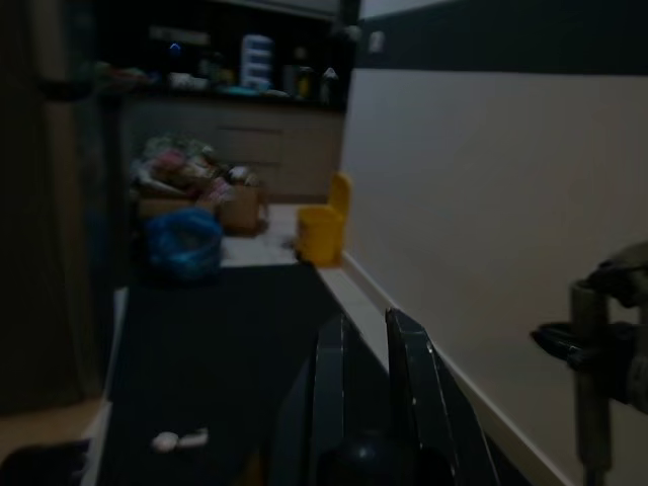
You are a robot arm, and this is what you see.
Say the depth of point 5,374. [centimeters] Digits only.
101
Quick one: depth of point 79,232? [centimeters] Digits only.
95
How far do you reckon point 79,232 is from point 161,464? [centimeters] Digits only.
60
Say which is more distant from the camera: point 604,428 or point 161,464.
point 161,464
the depth at point 43,257? [centimeters] Digits only.
93
i need the depth for point 87,285
[centimeters] Digits only.
100
In the actual world, point 43,257 is how far from point 604,428? [centimeters] Digits only.
107
Could you tell me how far apart point 5,374 and point 87,285 really are? [centimeters] Digits only.
31
